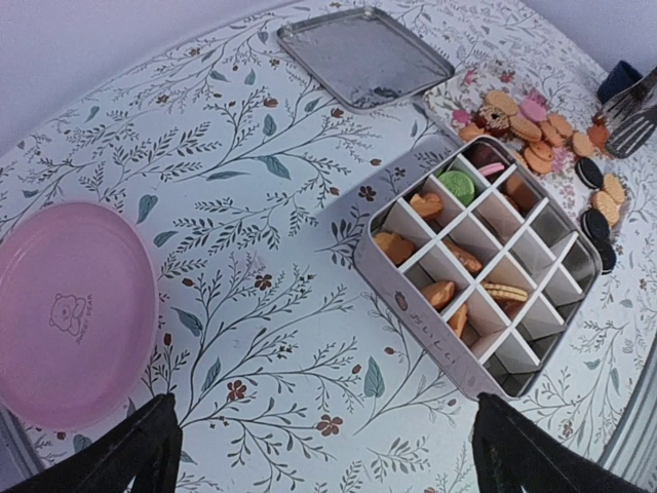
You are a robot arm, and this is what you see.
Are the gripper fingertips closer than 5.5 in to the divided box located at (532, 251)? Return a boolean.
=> False
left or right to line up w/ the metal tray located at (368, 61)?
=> right
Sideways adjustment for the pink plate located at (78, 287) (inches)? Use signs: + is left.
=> 8.6
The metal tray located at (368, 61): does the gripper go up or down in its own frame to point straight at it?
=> up
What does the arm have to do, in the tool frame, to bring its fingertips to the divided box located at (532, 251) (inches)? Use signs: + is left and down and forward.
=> [-7.3, 1.6, 7.3]
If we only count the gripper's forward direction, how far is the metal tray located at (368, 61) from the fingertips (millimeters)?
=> 406
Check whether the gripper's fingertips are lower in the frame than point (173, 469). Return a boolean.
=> False
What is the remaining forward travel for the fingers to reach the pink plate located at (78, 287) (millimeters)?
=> 149
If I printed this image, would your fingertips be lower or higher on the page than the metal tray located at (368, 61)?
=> Lower
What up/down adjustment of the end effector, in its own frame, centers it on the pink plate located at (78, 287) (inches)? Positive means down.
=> 2.3
